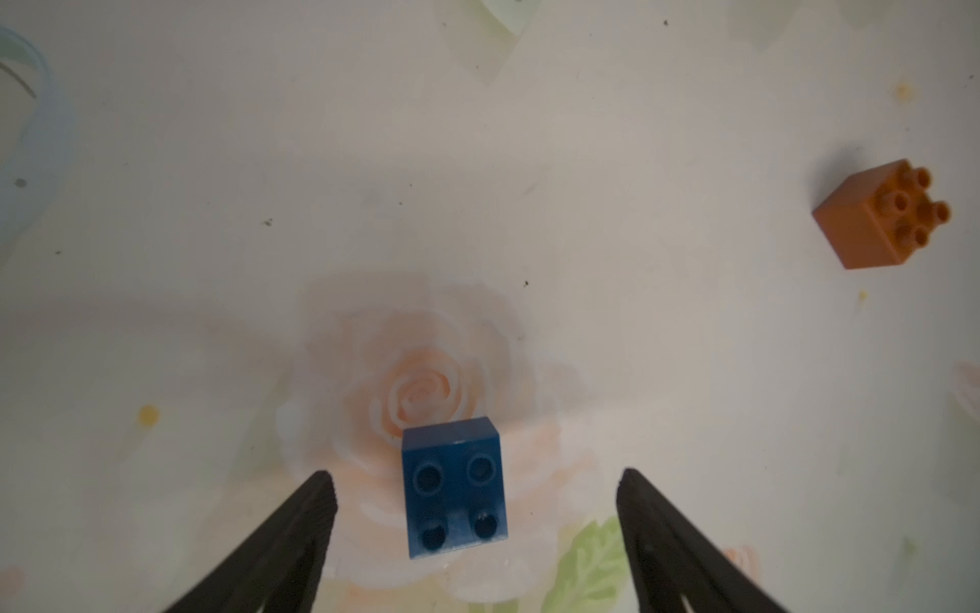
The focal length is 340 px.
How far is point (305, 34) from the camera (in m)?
0.13
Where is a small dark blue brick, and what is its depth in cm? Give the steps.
Position in the image: (450, 454)
Opposite edges: (405, 491), (503, 482)
Span in the image = sqrt((503 - 405)**2 + (491 - 482)**2) = 98 px
Physical span ~ 3.0 cm
Depth = focal length * physical span / span in the image = 340 * 3.0 / 98 = 10.4 cm
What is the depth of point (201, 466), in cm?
11.9
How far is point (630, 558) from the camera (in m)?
0.09
